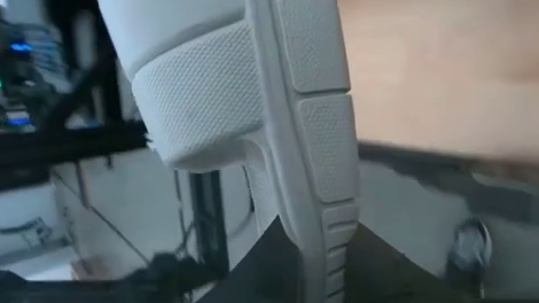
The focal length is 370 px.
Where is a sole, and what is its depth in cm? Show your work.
Location: (221, 18)
Opposite edges: (167, 165), (350, 98)
Size in the image = sqrt((350 - 167)^2 + (165 - 98)^2) = 195 px
Actual size: about 4.5 cm
Distance = focal length * actual size / size in the image = 370 * 4.5 / 195 = 8.5 cm
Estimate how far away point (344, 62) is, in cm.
8.6
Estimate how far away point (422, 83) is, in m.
0.308
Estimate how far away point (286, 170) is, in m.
0.083
